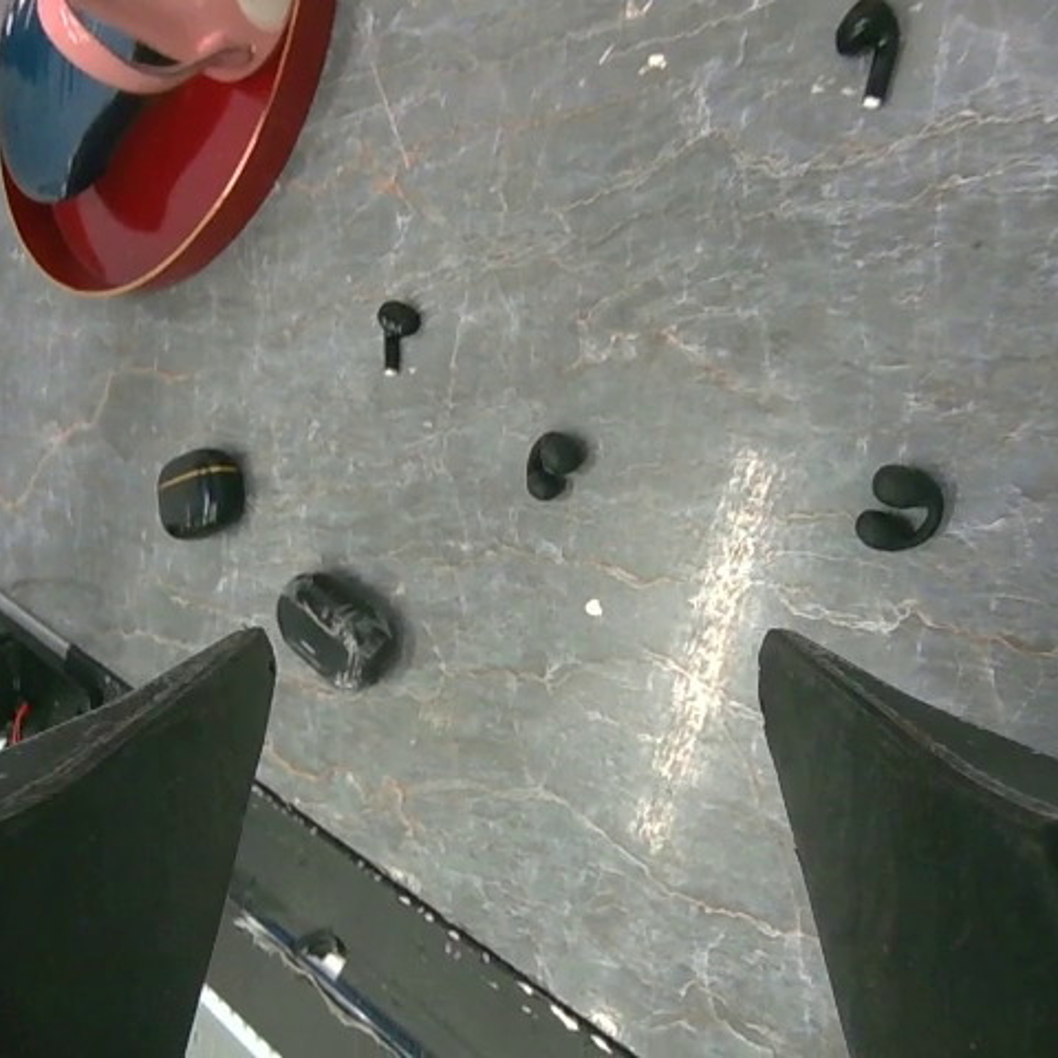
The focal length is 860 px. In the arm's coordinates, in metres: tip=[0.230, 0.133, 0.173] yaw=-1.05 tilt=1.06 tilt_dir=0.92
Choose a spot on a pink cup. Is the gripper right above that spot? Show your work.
Pink cup: pixel (223, 38)
Going straight down, the gripper lands at: (801, 620)
Gap right in the image ~ -0.248 m
Gap up in the image ~ 0.271 m
Image right, in the arm's axes = (cos(yaw), sin(yaw)) = (cos(-1.05), sin(-1.05)) = (0.498, -0.867)
Image up, in the arm's axes = (-sin(yaw), cos(yaw)) = (0.867, 0.498)
Move = gap right * image right + gap up * image up = -0.248 * (0.498, -0.867) + 0.271 * (0.867, 0.498) = (0.111, 0.350) m
Goal = tip + move = (0.230, 0.133) + (0.111, 0.350) = (0.341, 0.483) m
Length of the move = sqrt(0.111**2 + 0.350**2) = 0.367 m
Lined up (within 0.02 m)? 0.367 >= 0.02, so no
